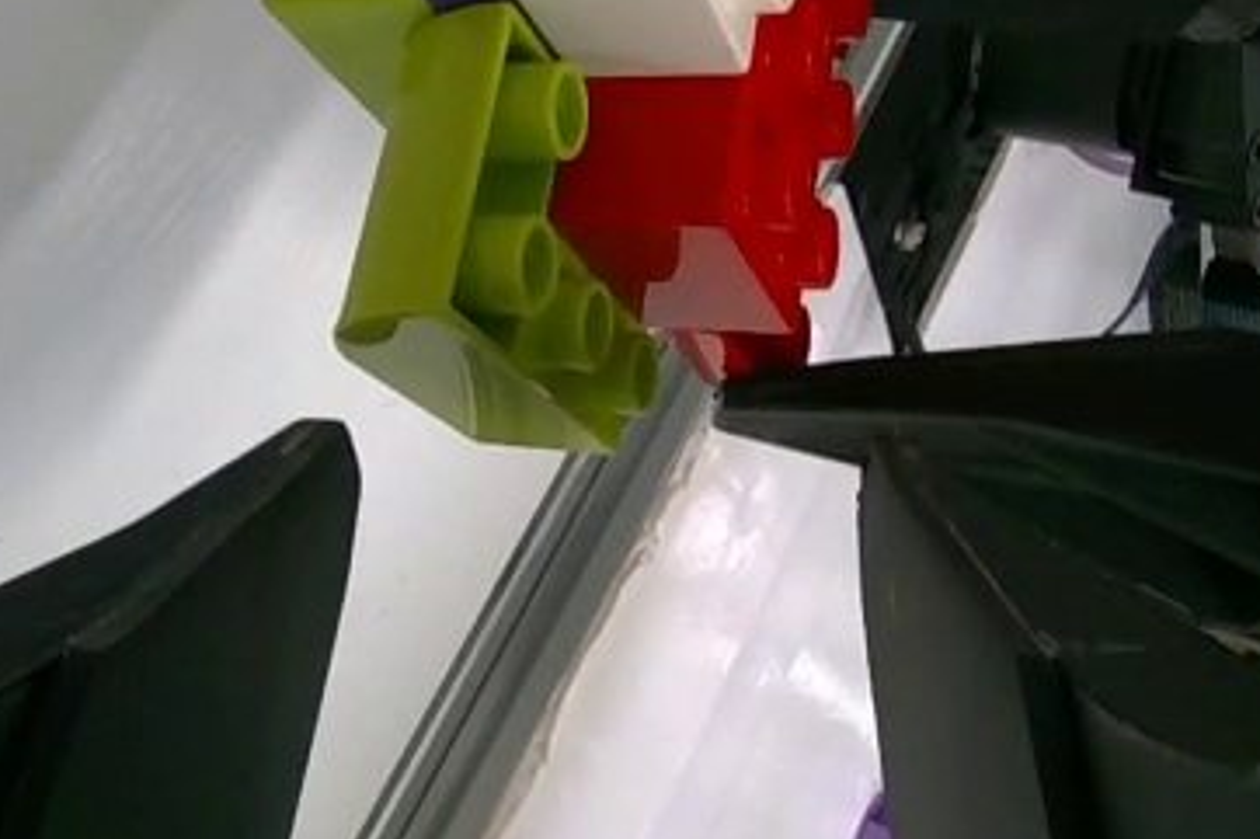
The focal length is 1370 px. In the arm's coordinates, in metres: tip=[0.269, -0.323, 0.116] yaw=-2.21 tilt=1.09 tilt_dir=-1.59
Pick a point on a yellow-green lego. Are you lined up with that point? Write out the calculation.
Yellow-green lego: at (478, 315)
Where the gripper would land, going straight down: (544, 448)
Gap right in the picture ≈ -0.018 m
Gap up in the picture ≈ 0.022 m
Picture right, in the arm's axes = (cos(yaw), sin(yaw)) = (cos(-2.21), sin(-2.21)) = (-0.597, -0.803)
Picture up, in the arm's axes = (-sin(yaw), cos(yaw)) = (0.803, -0.597)
Move = gap right * picture right + gap up * picture up = -0.018 * (-0.597, -0.803) + 0.022 * (0.803, -0.597) = (0.028, 0.001) m
Target = tip + move = (0.269, -0.323) + (0.028, 0.001) = (0.297, -0.322) m
Length of the move = sqrt(0.028^2 + 0.001^2) = 0.028 m
Lined up (within 0.02 m)? 0.028 >= 0.02, so no
